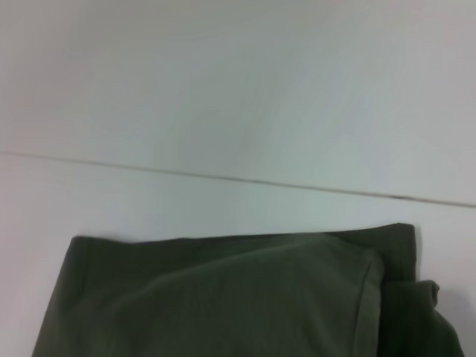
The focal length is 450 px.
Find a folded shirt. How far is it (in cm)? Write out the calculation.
Position in the image: (238, 297)
Endpoints: (53, 290), (438, 290)
Span in the image = 438 - 53 = 385 px
Real span ≈ 28.6 cm
Depth = focal length · real span / span in the image = 450 · 28.6 / 385 = 33.4 cm
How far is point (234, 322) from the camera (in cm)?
30.8
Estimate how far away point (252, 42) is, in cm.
49.9
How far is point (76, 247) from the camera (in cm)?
38.6
